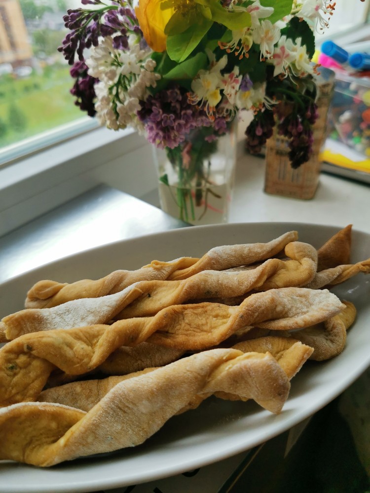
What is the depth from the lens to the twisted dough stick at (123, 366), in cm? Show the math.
Opposite edges: (49, 376), (184, 351)
Actual size parallel to the image plane ≈ 13.0 cm
Apparent size = √((184 - 49)² + (376 - 351)²) = 137 px
Focal length ≈ 420 px
Distance from the camera = focal length × actual size / apparent size = 420 × 13.0 / 137 = 39.9 cm
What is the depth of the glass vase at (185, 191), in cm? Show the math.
Opposite edges: (236, 118), (163, 211)
Actual size parallel to the image plane ≈ 19.2 cm
Apparent size = √((236 - 163)² + (211 - 118)²) = 118 px
Distance from the camera = focal length × actual size / apparent size = 420 × 19.2 / 118 = 68.3 cm
